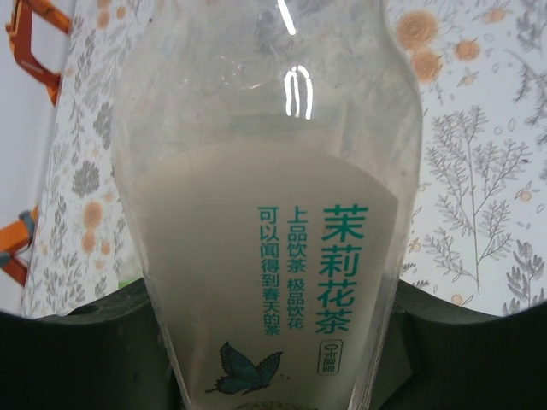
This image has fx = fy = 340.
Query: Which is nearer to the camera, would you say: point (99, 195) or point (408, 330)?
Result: The closer one is point (408, 330).
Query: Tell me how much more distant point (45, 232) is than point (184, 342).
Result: 0.464 m farther.
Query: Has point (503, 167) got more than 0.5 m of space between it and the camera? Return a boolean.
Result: False
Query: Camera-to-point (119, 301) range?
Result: The depth is 0.080 m.
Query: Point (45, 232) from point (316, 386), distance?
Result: Estimated: 0.599 m.
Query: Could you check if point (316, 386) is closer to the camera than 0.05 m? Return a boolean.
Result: False
